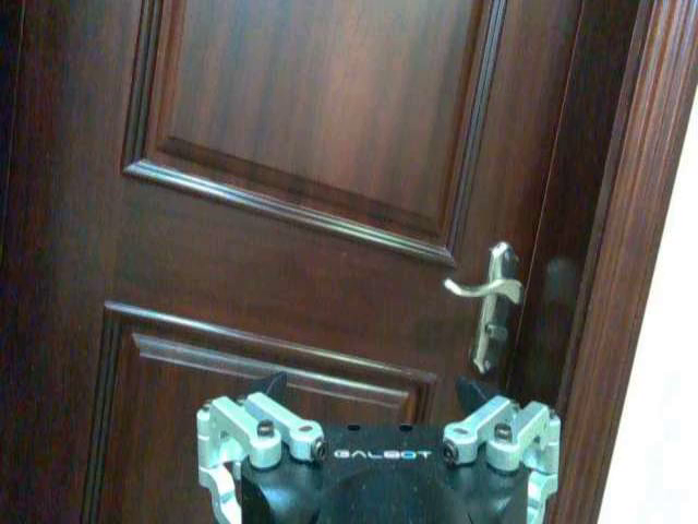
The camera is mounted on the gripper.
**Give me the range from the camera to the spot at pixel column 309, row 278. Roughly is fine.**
About 0.47 meters.

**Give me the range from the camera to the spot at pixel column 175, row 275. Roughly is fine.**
About 0.45 meters.

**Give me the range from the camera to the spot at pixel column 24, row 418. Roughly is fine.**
About 0.44 meters.

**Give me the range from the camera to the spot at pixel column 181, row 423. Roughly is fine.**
About 0.47 meters.

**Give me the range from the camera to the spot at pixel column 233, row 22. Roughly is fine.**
About 0.43 meters.

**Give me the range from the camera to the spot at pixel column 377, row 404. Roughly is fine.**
About 0.50 meters.

